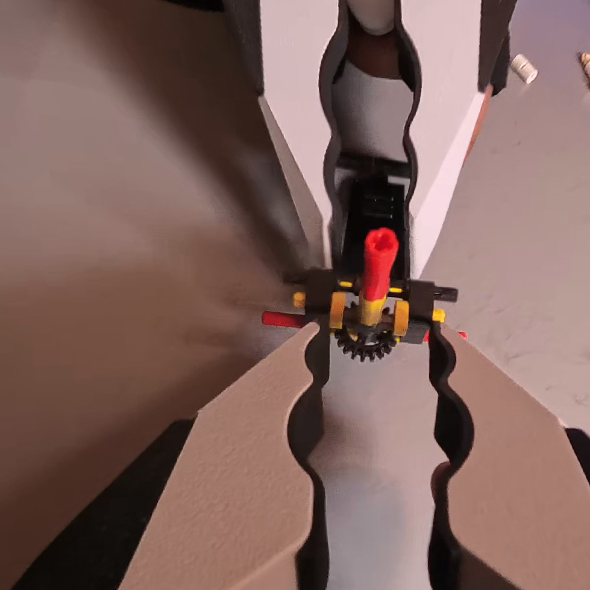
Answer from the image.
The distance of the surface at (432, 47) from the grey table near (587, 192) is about 16 cm.
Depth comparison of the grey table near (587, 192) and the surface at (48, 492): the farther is the grey table near (587, 192).
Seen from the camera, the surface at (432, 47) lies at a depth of 16 cm.
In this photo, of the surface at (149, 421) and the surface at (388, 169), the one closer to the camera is the surface at (149, 421).
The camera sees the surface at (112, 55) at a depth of 25 cm.
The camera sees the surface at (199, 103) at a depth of 24 cm.
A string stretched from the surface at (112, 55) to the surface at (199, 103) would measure 4 cm.
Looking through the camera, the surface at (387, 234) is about 11 cm away.
